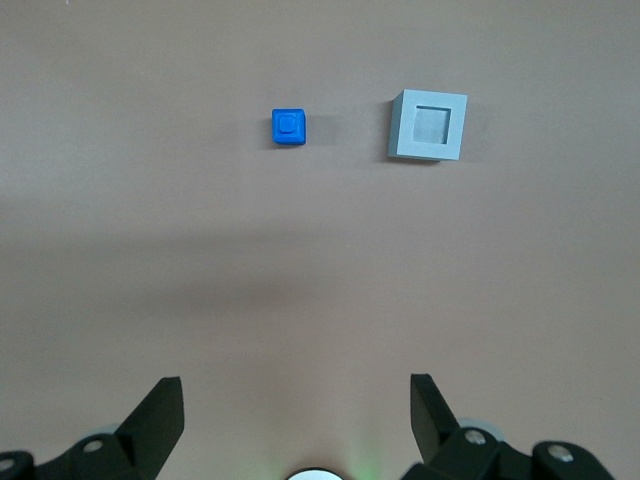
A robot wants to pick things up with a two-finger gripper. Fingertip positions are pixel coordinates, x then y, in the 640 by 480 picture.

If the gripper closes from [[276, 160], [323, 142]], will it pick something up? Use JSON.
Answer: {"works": false, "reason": "slips"}

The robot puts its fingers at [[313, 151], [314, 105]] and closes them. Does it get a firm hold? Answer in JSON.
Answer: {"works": false, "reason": "slips"}

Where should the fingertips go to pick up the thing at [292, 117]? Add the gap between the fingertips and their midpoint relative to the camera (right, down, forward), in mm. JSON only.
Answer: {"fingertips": [[267, 127], [311, 127]], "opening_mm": 65, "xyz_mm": [-52, -169, 576]}

